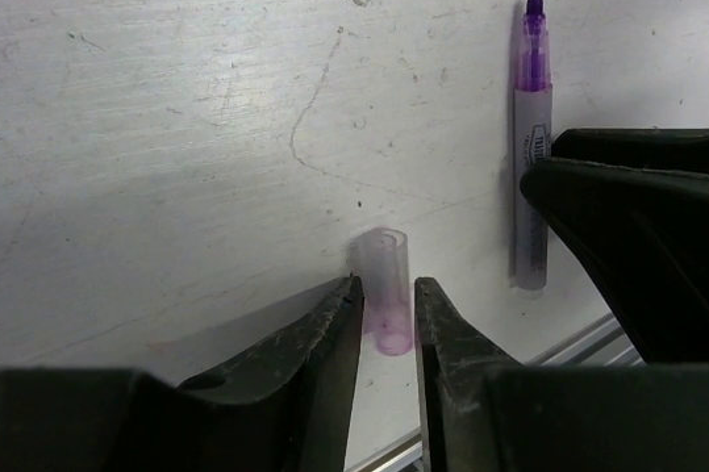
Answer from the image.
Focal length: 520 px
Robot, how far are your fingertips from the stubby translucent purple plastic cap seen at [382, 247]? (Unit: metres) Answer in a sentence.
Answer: The gap from the gripper tips to the stubby translucent purple plastic cap seen at [382, 247] is around 0.012 m.
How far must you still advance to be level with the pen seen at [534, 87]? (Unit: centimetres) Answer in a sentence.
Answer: The along-axis distance from the fingertips to the pen seen at [534, 87] works out to 4.6 cm.
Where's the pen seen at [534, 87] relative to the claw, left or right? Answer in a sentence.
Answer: Relative to the end effector, the pen seen at [534, 87] falls on the right.
